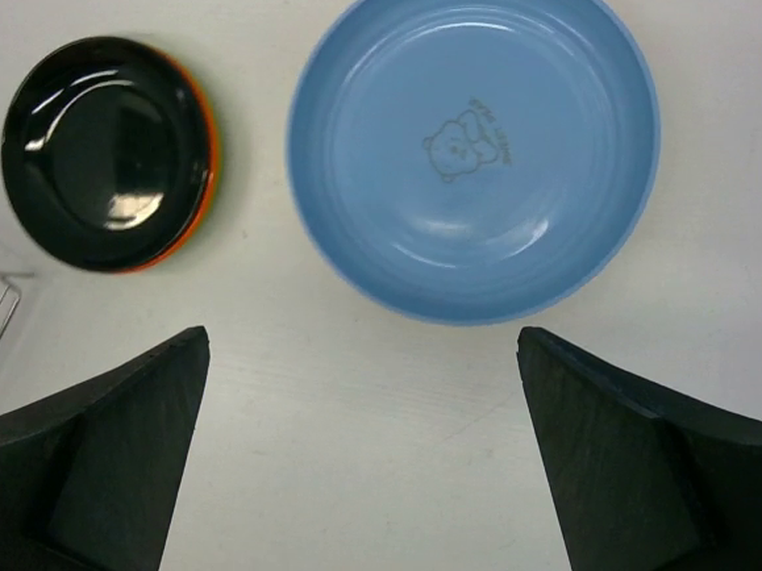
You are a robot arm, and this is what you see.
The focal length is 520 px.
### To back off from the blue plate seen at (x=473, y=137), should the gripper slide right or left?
Left.

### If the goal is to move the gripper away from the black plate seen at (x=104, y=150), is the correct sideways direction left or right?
Right.

